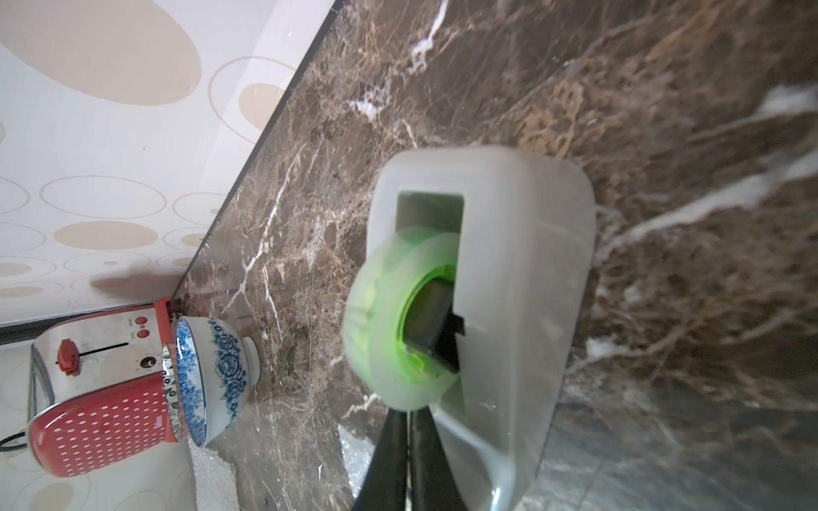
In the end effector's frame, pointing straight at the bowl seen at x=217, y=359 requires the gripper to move down.
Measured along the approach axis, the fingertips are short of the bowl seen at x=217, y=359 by 12 centimetres.
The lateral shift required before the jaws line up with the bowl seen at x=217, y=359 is 17 centimetres left.
